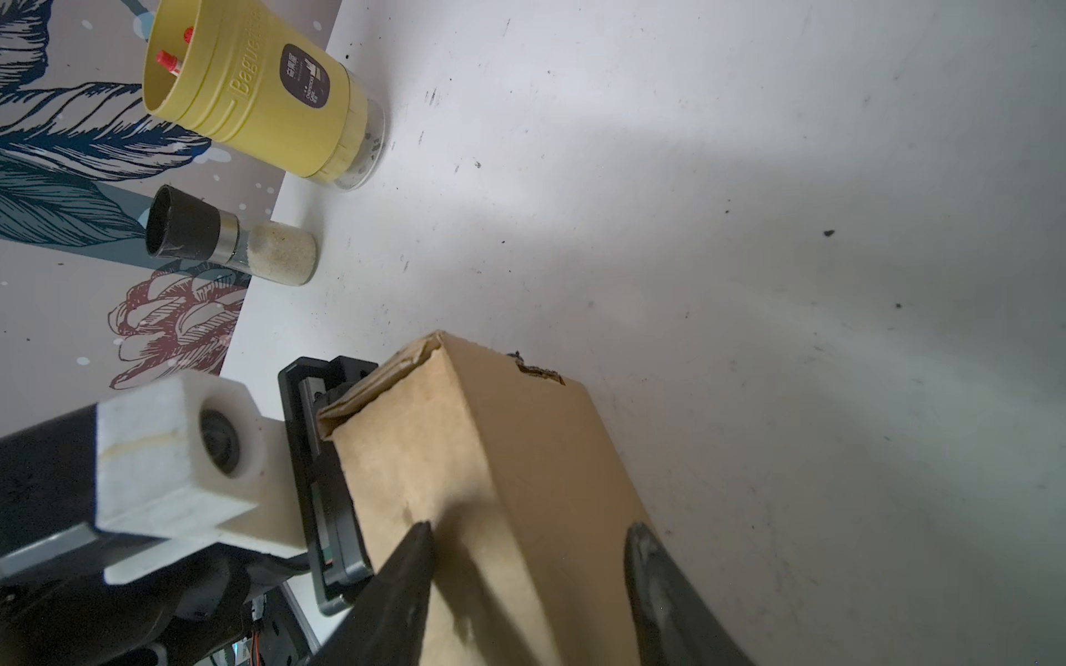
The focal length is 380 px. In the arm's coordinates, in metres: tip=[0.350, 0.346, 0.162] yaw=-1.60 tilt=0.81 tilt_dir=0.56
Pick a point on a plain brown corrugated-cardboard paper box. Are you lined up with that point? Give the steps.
Plain brown corrugated-cardboard paper box: pixel (472, 440)
Spot straight below the gripper: (527, 541)
Offset right in the image ~ -0.012 m
Offset up in the image ~ 0.023 m
Image right, in the arm's axes = (cos(yaw), sin(yaw)) = (cos(-1.60), sin(-1.60)) = (-0.029, -1.000)
Image up, in the arm's axes = (-sin(yaw), cos(yaw)) = (1.000, -0.029)
Move = offset right * image right + offset up * image up = -0.012 * (-0.029, -1.000) + 0.023 * (1.000, -0.029) = (0.023, 0.011) m
Goal = tip + move = (0.350, 0.346) + (0.023, 0.011) = (0.373, 0.357) m
Length of the move = sqrt(0.023**2 + 0.011**2) = 0.025 m
Lined up (within 0.02 m)? 0.025 >= 0.02, so no
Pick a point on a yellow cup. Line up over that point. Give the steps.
Yellow cup: pixel (261, 91)
Spot straight below the gripper: (527, 541)
Offset right in the image ~ -0.257 m
Offset up in the image ~ 0.255 m
Image right, in the arm's axes = (cos(yaw), sin(yaw)) = (cos(-1.60), sin(-1.60)) = (-0.029, -1.000)
Image up, in the arm's axes = (-sin(yaw), cos(yaw)) = (1.000, -0.029)
Move = offset right * image right + offset up * image up = -0.257 * (-0.029, -1.000) + 0.255 * (1.000, -0.029) = (0.262, 0.250) m
Goal = tip + move = (0.350, 0.346) + (0.262, 0.250) = (0.612, 0.596) m
Length of the move = sqrt(0.262**2 + 0.250**2) = 0.362 m
Lined up before the move (within 0.02 m)? 0.362 >= 0.02, so no
